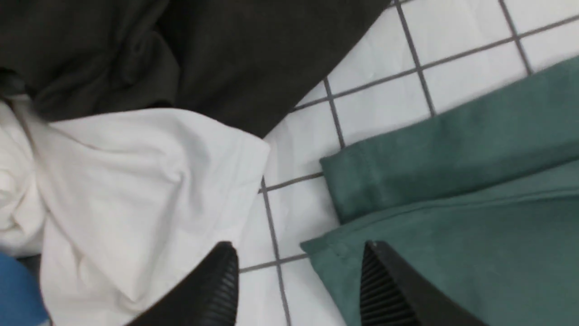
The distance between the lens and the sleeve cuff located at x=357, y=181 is eight inches.
